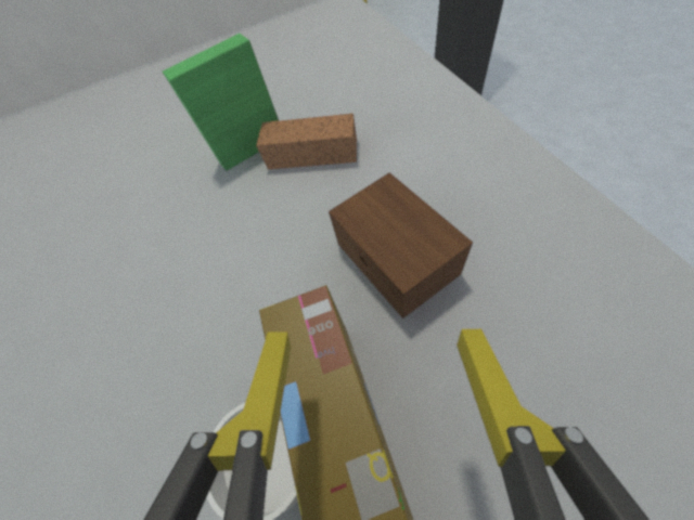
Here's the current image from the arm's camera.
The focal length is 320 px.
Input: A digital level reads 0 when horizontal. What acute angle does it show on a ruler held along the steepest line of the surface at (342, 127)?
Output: approx. 0°
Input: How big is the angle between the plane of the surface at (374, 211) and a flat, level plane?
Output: approx. 0°
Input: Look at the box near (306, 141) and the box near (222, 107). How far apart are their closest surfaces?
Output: approx. 0.5 centimetres
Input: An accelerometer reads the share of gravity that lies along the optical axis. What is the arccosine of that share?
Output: approx. 31°
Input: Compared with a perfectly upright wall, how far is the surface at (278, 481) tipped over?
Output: approx. 90°
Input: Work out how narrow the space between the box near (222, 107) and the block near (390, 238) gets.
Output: approx. 18.4 centimetres
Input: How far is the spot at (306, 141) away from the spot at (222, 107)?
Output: approx. 9.7 centimetres
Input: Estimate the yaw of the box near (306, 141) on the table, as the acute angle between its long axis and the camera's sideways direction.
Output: approx. 2°
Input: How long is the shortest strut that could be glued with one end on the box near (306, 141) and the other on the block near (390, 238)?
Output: approx. 8.2 centimetres
